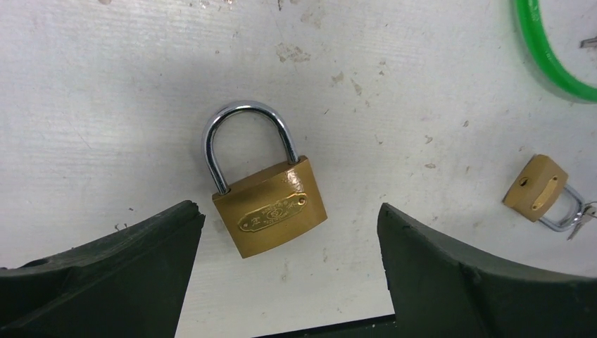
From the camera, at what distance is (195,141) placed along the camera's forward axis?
187 millimetres

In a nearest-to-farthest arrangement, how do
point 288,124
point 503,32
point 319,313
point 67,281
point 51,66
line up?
point 67,281 → point 51,66 → point 288,124 → point 503,32 → point 319,313

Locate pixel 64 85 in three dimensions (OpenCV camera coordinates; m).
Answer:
(-0.121, -0.045, 0.157)

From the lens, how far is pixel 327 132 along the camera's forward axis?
0.697 ft

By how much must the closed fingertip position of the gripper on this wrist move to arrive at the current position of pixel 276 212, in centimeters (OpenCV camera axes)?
(-0.9, 0.9, 5.3)

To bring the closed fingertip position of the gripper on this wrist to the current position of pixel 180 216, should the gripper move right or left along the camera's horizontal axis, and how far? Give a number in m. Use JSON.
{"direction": "left", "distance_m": 0.042}

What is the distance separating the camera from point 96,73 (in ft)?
0.522

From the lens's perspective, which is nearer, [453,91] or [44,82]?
[44,82]

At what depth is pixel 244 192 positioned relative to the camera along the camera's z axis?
0.192m

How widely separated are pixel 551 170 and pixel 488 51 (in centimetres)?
13.8

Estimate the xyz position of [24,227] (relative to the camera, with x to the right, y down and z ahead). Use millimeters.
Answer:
(-157, 32, 174)

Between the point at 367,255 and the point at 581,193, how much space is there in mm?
269

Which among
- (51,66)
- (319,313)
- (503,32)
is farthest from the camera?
(319,313)

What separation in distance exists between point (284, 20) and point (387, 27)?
0.071m

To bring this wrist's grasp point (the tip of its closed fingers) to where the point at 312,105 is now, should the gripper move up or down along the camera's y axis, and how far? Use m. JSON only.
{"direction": "up", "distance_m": 0.062}

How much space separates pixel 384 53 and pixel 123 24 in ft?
0.517

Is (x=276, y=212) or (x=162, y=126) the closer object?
(x=162, y=126)

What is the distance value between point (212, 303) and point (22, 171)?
0.486 ft

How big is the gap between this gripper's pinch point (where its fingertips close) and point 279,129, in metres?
0.067

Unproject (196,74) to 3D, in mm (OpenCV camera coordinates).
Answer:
(-58, -56, 175)

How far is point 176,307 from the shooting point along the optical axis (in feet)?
0.392

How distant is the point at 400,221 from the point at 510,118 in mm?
220

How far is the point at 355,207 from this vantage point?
24.3 centimetres

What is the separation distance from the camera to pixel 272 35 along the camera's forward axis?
0.590 feet

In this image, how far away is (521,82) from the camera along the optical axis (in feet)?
0.828

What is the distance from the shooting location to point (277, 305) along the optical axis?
0.831 feet

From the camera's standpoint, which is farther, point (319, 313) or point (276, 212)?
point (319, 313)
